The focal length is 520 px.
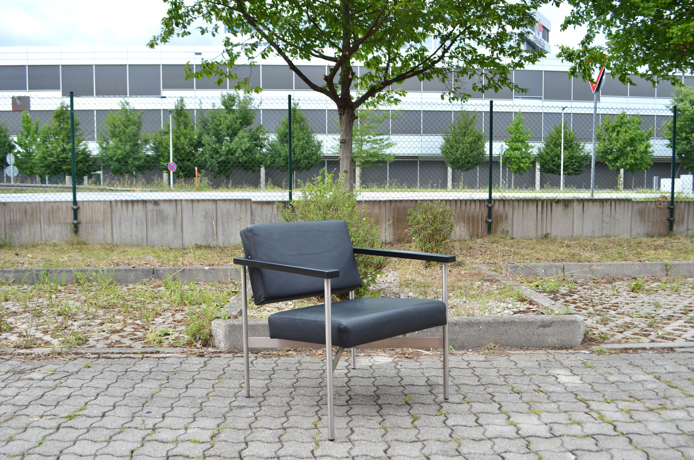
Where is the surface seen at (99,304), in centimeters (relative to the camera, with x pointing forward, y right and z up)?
(511, -245, -74)

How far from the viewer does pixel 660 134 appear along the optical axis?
28.2 meters

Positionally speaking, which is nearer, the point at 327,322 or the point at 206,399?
the point at 327,322

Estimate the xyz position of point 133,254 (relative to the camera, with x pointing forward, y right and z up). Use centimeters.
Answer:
(744, -307, -36)

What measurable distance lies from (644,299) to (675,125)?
224 inches

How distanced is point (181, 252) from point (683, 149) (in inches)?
383

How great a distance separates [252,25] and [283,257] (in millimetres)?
5224

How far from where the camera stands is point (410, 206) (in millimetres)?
8375

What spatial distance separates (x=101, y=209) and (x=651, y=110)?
9628mm

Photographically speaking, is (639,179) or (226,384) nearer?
(226,384)

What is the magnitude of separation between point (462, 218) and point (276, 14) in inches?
167

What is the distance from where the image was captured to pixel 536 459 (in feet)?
7.39

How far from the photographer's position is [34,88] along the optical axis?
33656 millimetres

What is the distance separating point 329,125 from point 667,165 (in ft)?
41.8

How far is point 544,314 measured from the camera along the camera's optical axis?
430 cm

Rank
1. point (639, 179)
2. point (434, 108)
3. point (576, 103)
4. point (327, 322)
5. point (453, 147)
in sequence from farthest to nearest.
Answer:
1. point (576, 103)
2. point (639, 179)
3. point (434, 108)
4. point (453, 147)
5. point (327, 322)

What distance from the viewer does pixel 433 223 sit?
6258mm

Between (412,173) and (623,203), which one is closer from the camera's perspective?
(623,203)

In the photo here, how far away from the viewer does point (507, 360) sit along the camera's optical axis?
12.0 feet

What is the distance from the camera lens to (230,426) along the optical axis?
2.62m

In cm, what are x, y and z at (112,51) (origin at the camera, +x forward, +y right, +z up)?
(3359, -1526, 1157)

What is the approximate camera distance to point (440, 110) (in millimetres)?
26062

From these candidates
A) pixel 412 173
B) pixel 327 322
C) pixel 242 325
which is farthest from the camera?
pixel 412 173
